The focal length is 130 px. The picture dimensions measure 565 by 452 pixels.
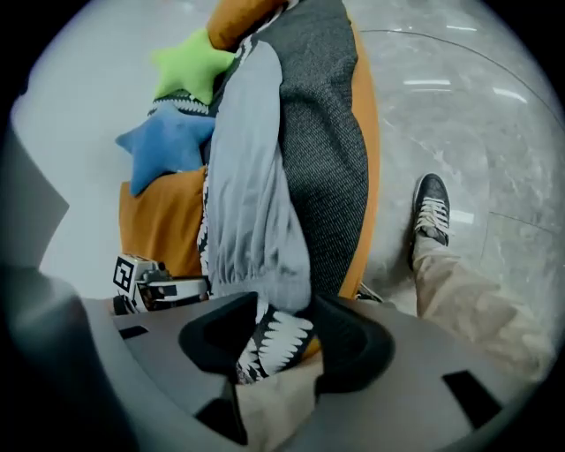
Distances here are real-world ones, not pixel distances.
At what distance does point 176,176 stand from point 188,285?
0.34 metres

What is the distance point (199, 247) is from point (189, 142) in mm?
335

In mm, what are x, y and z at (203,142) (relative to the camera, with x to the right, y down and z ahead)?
(-279, -297, 376)

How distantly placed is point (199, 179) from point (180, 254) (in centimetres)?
22.8

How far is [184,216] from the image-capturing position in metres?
0.32

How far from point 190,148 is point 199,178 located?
0.392 feet

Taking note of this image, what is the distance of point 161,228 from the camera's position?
11.90 inches

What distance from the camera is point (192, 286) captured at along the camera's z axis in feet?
0.60

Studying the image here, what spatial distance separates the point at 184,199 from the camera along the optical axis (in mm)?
322

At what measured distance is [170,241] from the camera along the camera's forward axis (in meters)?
0.32

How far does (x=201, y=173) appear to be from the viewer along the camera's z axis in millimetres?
348

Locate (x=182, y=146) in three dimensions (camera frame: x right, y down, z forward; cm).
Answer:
(-31.5, -25.2, 31.7)

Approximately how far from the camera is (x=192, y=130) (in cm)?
32.5

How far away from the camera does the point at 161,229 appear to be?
11.93 inches

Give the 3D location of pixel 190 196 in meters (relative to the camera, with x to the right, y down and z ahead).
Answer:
(-0.264, -0.088, 0.327)

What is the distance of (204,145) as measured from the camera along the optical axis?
15.31 inches
